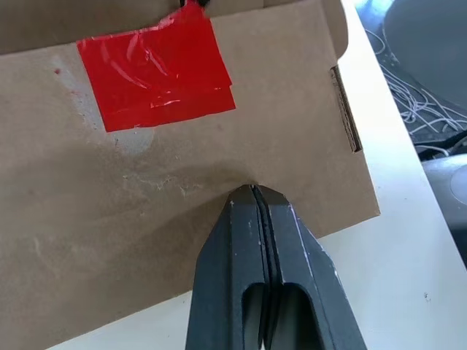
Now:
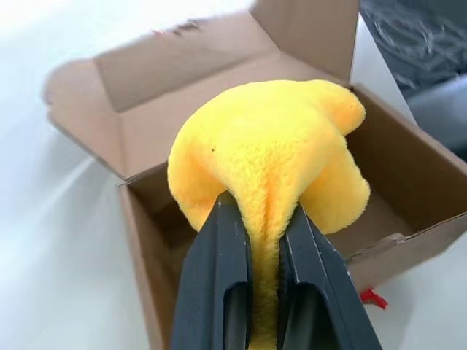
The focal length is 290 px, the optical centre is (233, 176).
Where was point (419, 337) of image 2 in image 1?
out of view
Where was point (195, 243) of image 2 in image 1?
on the gripper
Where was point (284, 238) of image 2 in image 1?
on the gripper
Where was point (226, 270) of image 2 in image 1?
on the gripper
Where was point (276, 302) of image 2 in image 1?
on the gripper
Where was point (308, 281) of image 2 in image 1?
on the gripper
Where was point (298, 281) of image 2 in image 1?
on the gripper
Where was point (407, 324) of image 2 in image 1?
out of view
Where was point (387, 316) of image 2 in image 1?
out of view
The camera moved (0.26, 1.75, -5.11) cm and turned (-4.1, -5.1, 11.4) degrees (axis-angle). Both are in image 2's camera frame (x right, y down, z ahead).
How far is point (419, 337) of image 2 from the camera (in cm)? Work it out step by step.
Same point in image 1: out of view, so can't triangulate
Depth ~ 15.4 cm
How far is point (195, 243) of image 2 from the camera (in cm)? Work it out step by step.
Same point in image 1: it moves with the camera, so can't triangulate
Depth ~ 6.7 cm
